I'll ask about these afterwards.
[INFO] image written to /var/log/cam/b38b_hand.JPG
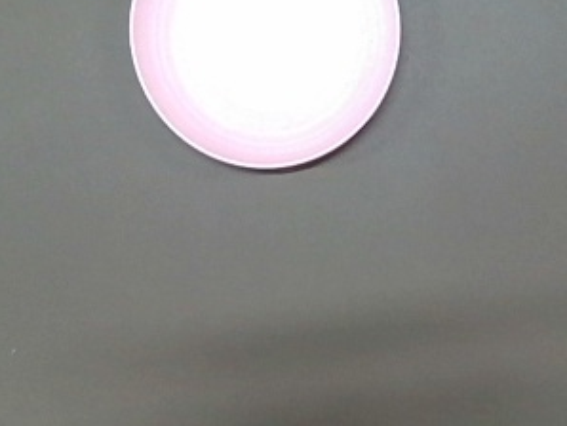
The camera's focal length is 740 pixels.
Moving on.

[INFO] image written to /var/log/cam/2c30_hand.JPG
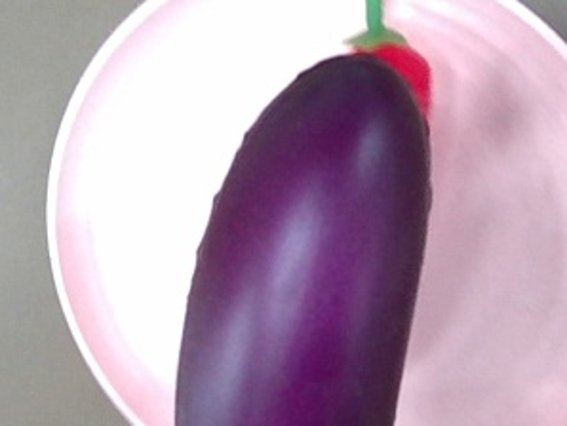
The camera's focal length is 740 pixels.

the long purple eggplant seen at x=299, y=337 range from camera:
103 mm
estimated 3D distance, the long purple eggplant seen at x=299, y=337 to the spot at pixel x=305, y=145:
27 mm
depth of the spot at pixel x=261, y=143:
110 mm
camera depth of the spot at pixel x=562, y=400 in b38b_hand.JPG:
563 mm
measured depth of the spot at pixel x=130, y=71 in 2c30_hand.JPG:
236 mm
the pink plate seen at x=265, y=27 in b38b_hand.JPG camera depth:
557 mm
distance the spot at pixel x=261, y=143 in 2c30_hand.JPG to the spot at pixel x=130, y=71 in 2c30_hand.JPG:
138 mm
